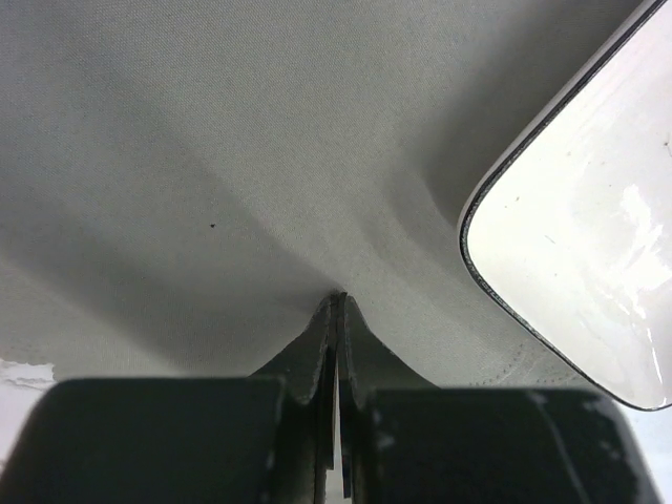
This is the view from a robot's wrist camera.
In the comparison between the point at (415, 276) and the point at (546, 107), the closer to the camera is the point at (546, 107).
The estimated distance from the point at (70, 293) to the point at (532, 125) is 15.7 centimetres.
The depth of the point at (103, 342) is 14.0 centimetres.
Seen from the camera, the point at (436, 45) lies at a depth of 11.9 centimetres.
